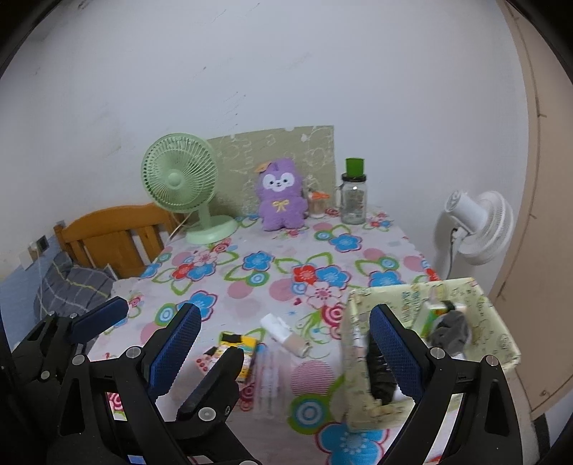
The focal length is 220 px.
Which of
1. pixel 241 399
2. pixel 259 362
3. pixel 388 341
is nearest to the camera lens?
pixel 388 341

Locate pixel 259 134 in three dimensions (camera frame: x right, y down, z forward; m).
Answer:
(-0.081, -0.350, 0.633)

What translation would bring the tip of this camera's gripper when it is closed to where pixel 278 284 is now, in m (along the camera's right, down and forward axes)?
(-0.014, 0.041, 0.304)

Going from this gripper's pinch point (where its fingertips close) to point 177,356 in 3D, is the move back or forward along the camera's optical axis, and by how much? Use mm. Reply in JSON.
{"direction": "back", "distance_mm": 49}

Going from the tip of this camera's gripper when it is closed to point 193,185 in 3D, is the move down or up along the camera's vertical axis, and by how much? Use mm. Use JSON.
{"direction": "up", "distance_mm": 183}

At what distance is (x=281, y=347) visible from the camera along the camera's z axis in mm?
303

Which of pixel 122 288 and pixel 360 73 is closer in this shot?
pixel 360 73

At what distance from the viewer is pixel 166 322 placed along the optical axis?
0.359 metres

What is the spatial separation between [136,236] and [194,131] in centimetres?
51.9

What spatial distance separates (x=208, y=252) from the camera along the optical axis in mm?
568

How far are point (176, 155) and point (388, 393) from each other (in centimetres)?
59.4

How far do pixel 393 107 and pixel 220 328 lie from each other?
784 mm

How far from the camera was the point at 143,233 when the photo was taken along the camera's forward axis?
2.548 ft

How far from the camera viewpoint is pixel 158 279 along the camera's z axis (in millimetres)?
480

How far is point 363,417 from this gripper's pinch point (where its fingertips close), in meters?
0.123

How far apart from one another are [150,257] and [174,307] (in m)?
0.581

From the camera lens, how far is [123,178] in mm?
684

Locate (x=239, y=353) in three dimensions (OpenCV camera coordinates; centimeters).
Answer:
(-2.4, 5.7, 10.6)

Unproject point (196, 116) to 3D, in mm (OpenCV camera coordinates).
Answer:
(-291, -424, 592)

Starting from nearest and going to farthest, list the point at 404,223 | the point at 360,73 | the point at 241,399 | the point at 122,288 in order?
the point at 241,399 → the point at 360,73 → the point at 122,288 → the point at 404,223

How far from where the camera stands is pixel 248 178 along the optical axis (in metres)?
0.706

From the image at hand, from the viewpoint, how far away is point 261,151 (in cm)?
66.1

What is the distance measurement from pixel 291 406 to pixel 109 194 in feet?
3.286

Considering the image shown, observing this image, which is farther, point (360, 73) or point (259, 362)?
point (360, 73)

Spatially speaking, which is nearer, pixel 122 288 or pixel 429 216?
pixel 122 288

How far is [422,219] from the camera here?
0.753m

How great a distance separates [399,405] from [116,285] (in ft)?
2.901
